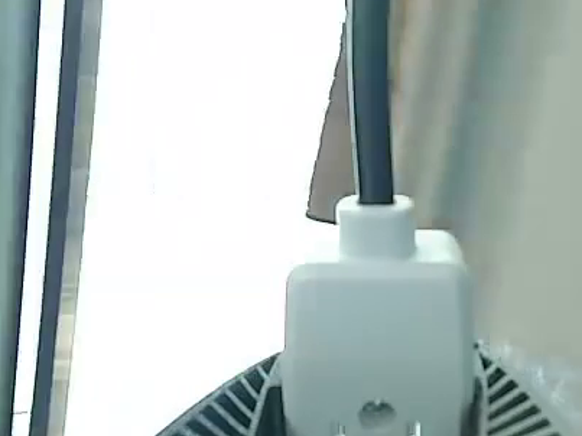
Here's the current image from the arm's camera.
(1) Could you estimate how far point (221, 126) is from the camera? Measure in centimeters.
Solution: 72
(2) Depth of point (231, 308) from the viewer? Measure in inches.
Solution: 30
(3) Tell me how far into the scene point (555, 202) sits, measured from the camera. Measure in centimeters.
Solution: 37
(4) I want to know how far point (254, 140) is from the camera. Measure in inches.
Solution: 28
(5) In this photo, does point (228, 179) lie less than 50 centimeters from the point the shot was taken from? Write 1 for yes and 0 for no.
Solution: 0
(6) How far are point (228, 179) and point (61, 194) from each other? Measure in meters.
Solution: 0.20
